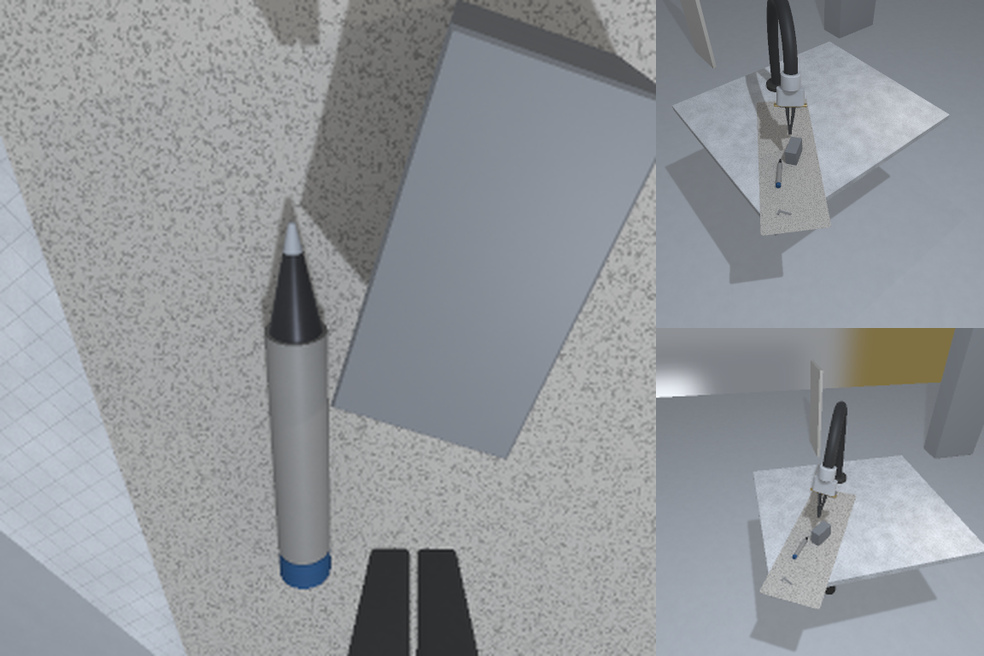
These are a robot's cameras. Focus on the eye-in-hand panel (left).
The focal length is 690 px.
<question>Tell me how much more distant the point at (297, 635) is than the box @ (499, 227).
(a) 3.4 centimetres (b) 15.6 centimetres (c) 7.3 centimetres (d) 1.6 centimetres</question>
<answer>(b) 15.6 centimetres</answer>
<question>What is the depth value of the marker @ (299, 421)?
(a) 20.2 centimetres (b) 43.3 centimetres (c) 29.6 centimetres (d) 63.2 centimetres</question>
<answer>(a) 20.2 centimetres</answer>
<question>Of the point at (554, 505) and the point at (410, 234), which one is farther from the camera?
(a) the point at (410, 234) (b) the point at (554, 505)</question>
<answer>(b) the point at (554, 505)</answer>
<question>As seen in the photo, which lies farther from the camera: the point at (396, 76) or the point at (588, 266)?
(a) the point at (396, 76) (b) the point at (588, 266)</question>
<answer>(a) the point at (396, 76)</answer>
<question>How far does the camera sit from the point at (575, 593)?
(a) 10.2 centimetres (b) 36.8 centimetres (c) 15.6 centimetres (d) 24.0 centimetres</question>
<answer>(d) 24.0 centimetres</answer>
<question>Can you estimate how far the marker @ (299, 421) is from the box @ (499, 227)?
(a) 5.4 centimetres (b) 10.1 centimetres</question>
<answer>(b) 10.1 centimetres</answer>
